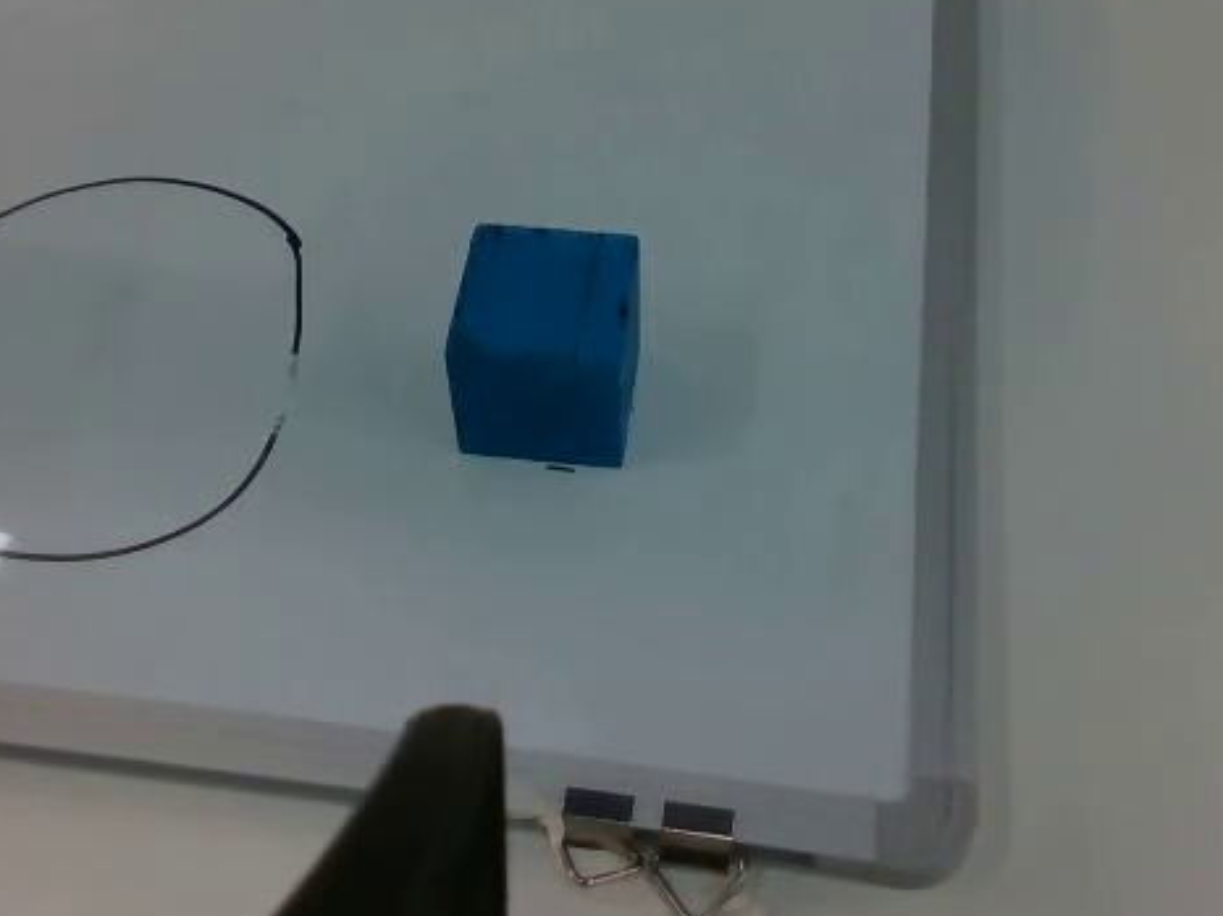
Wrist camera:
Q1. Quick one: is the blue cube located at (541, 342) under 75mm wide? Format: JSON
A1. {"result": true}

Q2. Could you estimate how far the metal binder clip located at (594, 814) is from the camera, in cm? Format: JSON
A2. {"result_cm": 39.6}

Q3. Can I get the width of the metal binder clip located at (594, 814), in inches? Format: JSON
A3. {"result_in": 0.7}

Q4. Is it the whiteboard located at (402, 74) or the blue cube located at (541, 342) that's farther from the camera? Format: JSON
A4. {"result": "whiteboard"}

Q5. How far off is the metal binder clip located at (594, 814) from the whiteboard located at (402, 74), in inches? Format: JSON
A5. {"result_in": 12.0}

